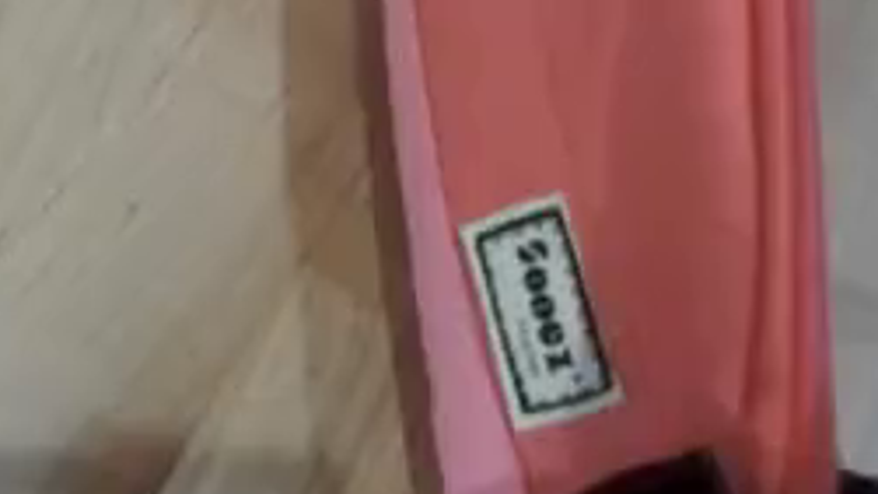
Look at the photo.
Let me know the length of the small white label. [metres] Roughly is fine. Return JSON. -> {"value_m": 0.03}
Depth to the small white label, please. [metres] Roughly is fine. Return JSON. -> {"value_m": 0.17}
